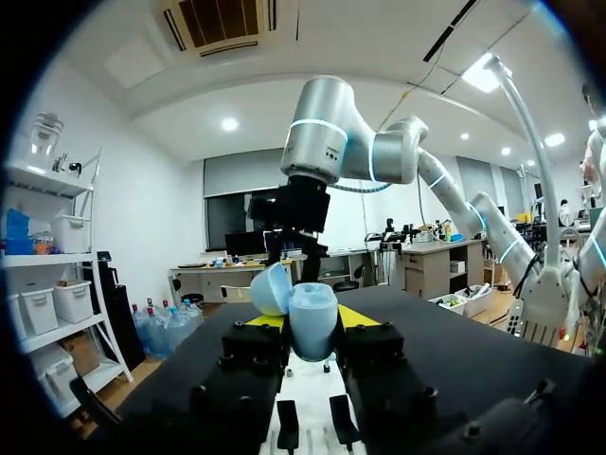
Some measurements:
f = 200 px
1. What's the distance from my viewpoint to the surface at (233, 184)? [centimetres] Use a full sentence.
Seen from the camera, the surface at (233, 184) lies at a depth of 303.8 centimetres.
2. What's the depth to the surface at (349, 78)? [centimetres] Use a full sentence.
Measured from the camera, the surface at (349, 78) is 150.4 centimetres away.
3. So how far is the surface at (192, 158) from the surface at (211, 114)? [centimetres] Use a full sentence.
The estimated distance from the surface at (211, 114) to the surface at (192, 158) is 127.3 centimetres.
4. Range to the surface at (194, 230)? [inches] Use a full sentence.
The range from the camera to the surface at (194, 230) is 112.4 inches.
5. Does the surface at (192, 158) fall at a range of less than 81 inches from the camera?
No.
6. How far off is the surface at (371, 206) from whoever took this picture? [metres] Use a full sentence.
Measured from the camera, the surface at (371, 206) is 3.098 metres away.
